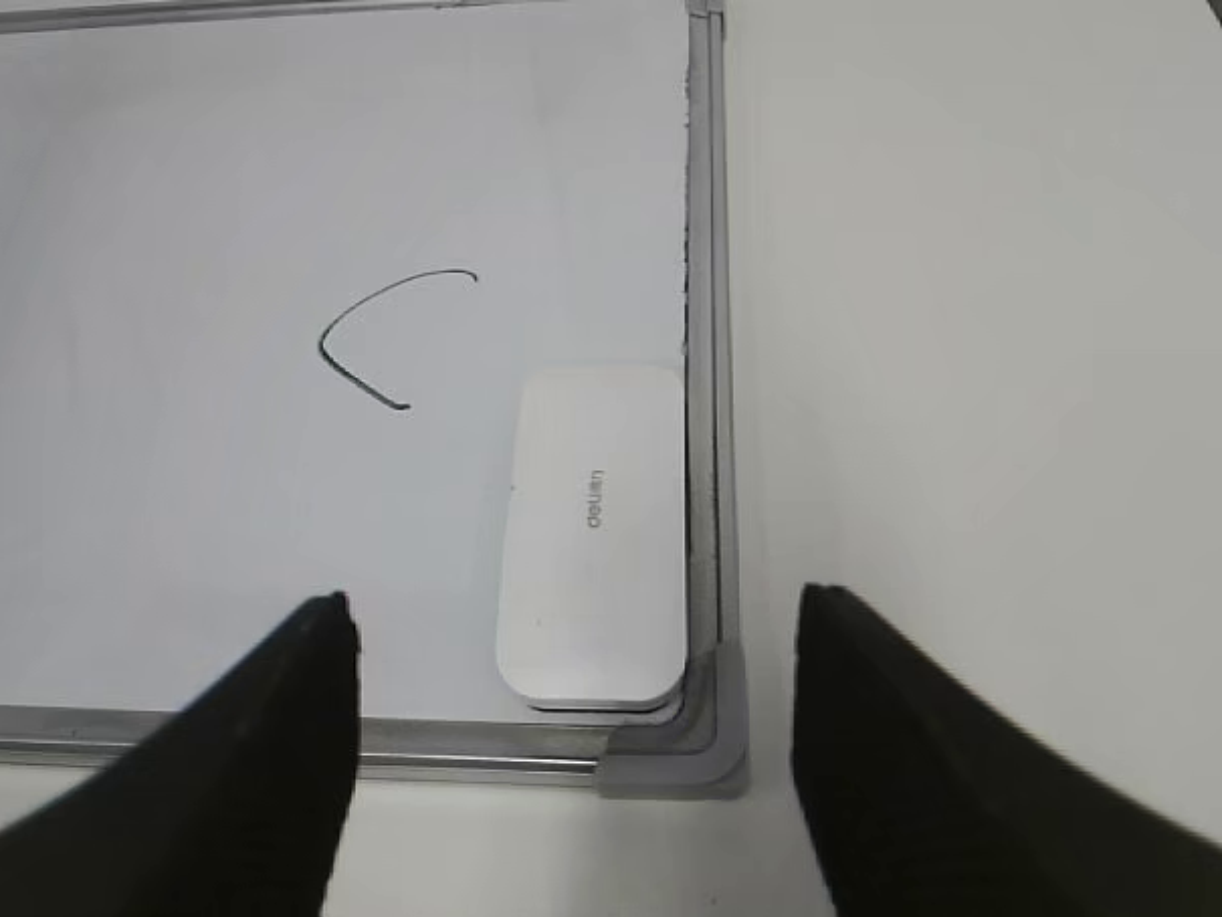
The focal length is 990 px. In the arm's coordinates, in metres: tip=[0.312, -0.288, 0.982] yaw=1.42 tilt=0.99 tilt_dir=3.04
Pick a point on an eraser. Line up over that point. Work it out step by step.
Eraser: pixel (594, 534)
Where the gripper would land: (618, 907)
Gap right in the picture ≈ -0.003 m
Gap up in the picture ≈ 0.121 m
Picture right, in the arm's axes = (cos(yaw), sin(yaw)) = (cos(1.42), sin(1.42)) = (0.150, 0.989)
Picture up, in the arm's axes = (-sin(yaw), cos(yaw)) = (-0.989, 0.150)
Move = gap right × picture right + gap up × picture up = -0.003 × (0.150, 0.989) + 0.121 × (-0.989, 0.150) = (-0.120, 0.015) m
Goal = tip + move = (0.312, -0.288) + (-0.120, 0.015) = (0.192, -0.273) m
Distance to move = √((-0.120)² + 0.015²) = 0.121 m
Lined up already (within 0.02 m)? 0.121 ≥ 0.02, so no
